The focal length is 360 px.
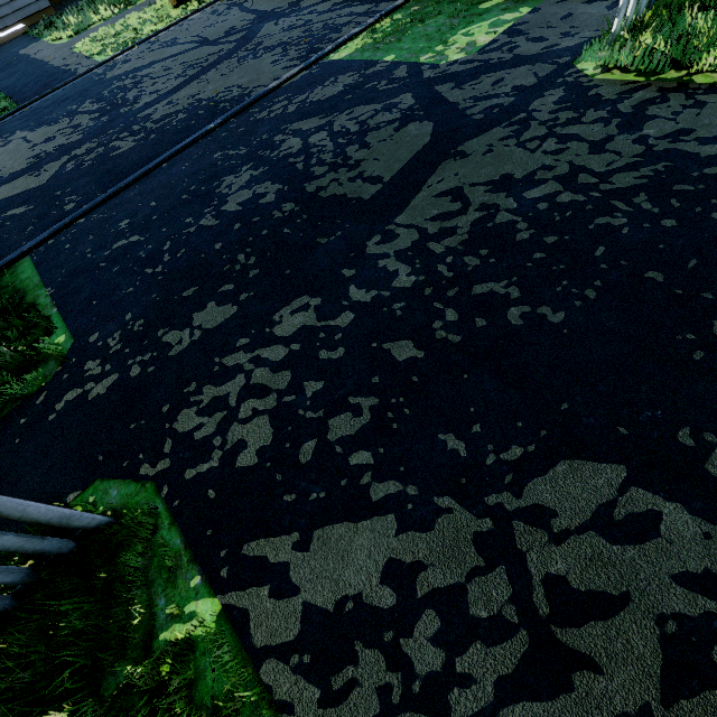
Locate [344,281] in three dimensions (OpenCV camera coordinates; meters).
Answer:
(-0.11, -0.62, 2.91)

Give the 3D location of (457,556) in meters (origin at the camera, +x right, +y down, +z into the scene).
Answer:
(0.46, 0.92, 1.67)

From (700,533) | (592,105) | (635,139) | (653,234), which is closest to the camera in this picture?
(700,533)

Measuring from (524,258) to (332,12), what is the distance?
26.1ft

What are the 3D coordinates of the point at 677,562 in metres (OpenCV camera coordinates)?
(1.31, 0.84, 1.47)

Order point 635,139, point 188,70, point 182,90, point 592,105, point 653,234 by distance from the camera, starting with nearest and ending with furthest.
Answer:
point 653,234, point 635,139, point 592,105, point 182,90, point 188,70

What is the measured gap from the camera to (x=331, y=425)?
2.21m

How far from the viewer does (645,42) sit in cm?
328

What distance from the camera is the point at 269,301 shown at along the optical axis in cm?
299

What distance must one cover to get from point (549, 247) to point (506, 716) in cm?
258

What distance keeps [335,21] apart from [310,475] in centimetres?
859

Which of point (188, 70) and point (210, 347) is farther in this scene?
point (188, 70)

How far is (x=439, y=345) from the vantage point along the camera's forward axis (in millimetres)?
2330

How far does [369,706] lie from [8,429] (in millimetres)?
3305

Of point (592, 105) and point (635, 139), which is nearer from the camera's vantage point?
point (635, 139)

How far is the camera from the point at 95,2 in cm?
1304

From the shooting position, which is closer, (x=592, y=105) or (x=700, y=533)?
(x=700, y=533)

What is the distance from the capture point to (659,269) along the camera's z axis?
7.30 ft

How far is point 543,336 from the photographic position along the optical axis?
2.17 meters

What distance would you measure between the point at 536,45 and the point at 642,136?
238cm

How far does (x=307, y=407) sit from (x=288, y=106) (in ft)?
16.0

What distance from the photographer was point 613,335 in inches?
81.3

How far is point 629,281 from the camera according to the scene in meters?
2.23
